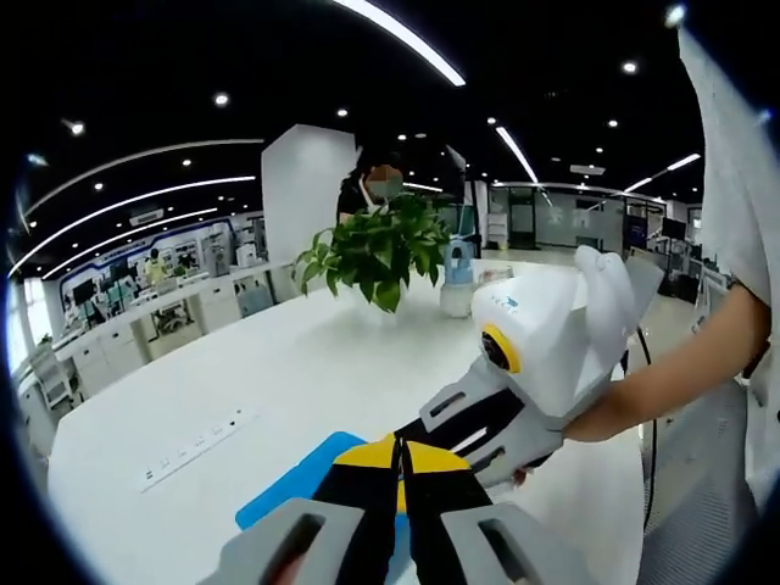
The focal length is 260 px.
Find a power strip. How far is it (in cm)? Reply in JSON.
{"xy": [223, 429], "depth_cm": 32.7}
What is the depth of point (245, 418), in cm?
35.8
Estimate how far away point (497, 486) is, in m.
0.115
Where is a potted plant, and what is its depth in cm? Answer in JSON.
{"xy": [374, 249], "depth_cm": 53.1}
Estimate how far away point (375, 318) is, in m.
0.749
